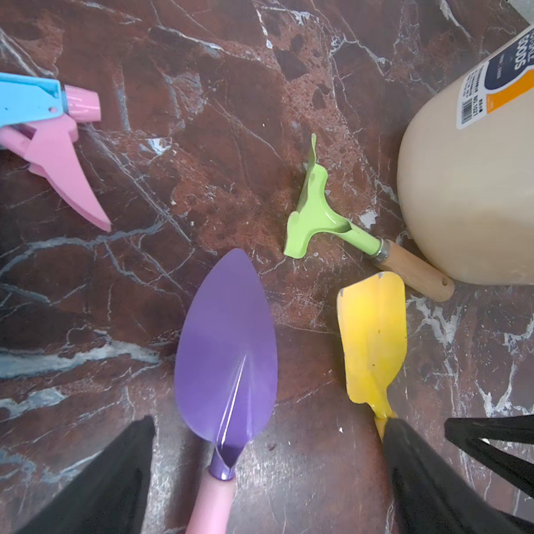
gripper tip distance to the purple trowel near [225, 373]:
6.4 centimetres
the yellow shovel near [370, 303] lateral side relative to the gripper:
right
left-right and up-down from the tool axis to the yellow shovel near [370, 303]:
7.8 centimetres to the right, 3.7 centimetres down
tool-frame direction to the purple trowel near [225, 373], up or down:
down
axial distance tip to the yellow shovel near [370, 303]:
12.6 centimetres
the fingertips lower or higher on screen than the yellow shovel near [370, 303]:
lower
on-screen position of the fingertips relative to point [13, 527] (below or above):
above
